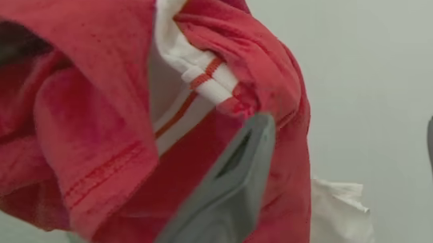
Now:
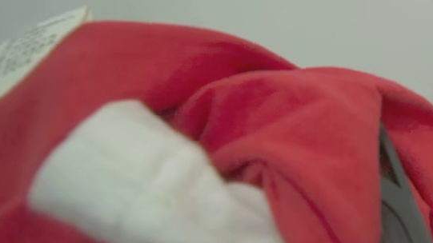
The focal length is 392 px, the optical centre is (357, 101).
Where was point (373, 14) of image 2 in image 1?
out of view
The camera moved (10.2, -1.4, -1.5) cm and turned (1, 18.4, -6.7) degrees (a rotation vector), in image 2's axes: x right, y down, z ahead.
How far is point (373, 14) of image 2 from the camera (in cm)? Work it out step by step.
In image 1: out of view, so can't triangulate
Depth ~ 60.8 cm
